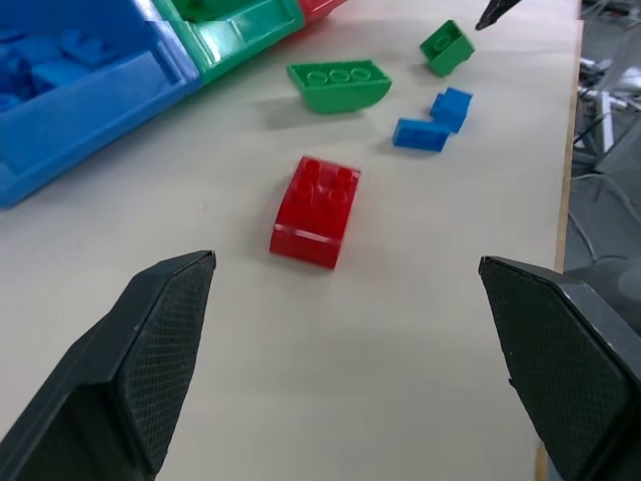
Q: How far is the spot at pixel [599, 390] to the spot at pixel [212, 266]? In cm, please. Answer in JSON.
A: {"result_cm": 8.3}
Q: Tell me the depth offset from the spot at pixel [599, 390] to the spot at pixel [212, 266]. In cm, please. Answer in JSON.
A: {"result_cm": 3.9}
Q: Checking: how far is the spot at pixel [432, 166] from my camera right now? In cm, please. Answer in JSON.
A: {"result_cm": 23.5}
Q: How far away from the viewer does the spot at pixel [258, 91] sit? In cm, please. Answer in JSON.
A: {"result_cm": 26.7}
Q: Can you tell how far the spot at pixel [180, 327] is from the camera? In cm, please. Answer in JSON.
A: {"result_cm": 7.7}
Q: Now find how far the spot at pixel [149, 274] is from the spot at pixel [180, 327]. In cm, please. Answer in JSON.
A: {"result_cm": 1.2}
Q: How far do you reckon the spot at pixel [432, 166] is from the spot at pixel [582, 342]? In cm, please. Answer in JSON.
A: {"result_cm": 18.2}
